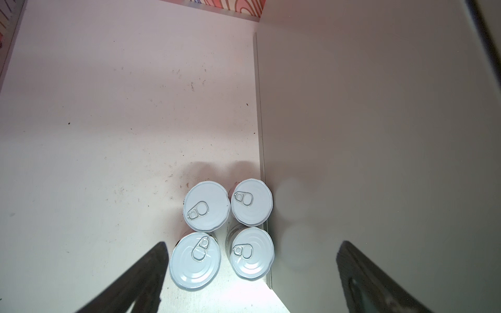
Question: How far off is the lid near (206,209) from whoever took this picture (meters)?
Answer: Around 0.282 m

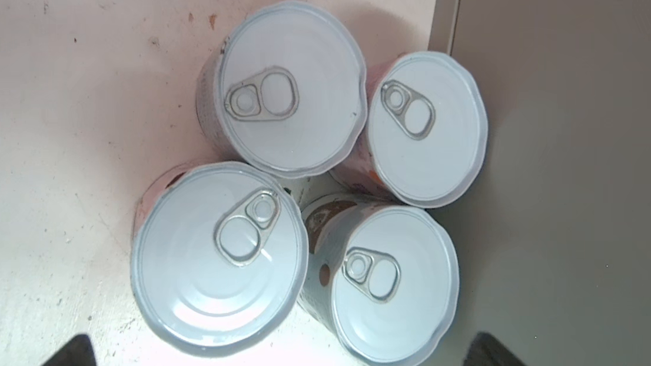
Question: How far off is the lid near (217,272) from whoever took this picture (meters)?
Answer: Around 0.164 m

